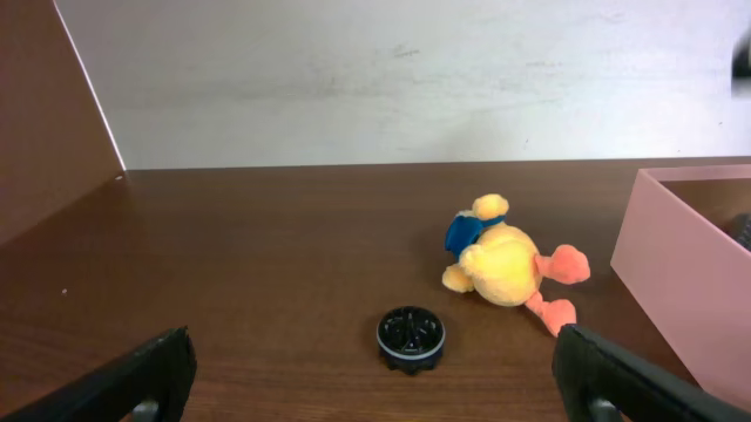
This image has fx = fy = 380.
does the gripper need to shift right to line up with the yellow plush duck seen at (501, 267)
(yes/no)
yes
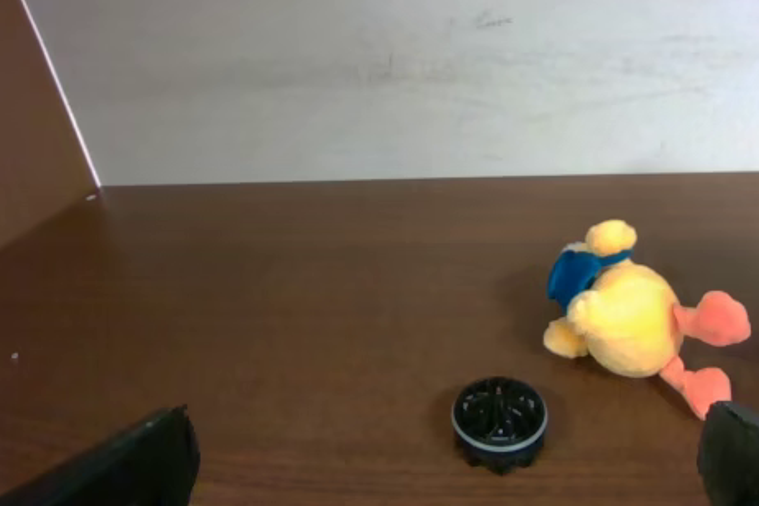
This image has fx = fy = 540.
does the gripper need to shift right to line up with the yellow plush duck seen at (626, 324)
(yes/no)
yes
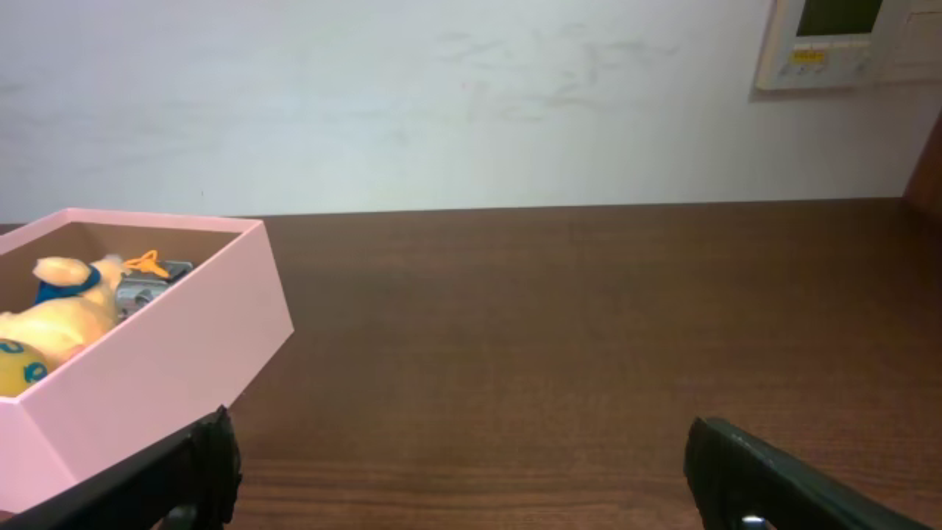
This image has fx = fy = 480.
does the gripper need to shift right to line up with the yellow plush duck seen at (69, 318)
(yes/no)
no
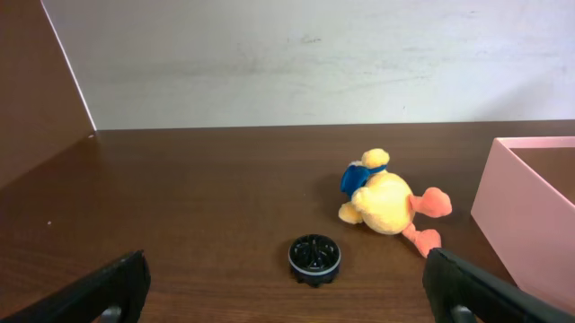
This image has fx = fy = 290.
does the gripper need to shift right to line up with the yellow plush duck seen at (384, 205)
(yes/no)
yes
